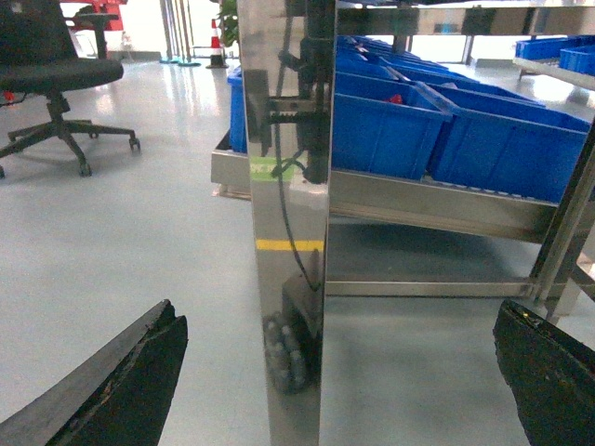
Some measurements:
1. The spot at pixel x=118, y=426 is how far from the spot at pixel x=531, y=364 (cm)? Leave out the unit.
8.9
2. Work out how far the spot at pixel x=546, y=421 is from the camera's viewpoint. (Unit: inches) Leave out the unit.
3.2
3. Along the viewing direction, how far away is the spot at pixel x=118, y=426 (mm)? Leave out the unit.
71
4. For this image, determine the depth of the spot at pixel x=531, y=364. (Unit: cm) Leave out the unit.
8.6
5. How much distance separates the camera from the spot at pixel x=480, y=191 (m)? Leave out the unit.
0.853
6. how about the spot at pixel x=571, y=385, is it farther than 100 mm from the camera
No
